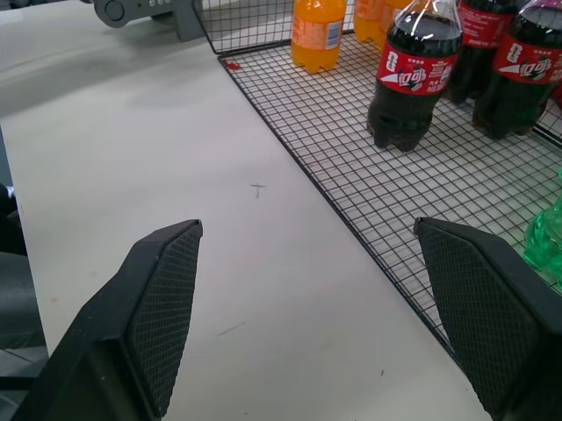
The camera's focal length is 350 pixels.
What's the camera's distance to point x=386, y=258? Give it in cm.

25.7 centimetres

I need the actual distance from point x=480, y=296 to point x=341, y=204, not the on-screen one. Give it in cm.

22.2 centimetres

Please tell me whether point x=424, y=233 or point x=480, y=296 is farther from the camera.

point x=424, y=233

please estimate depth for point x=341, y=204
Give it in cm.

29.2 centimetres

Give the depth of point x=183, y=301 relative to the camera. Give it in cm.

8.3 centimetres

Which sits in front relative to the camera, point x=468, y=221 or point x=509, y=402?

point x=509, y=402

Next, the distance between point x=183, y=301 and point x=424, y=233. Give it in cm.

6.7 centimetres

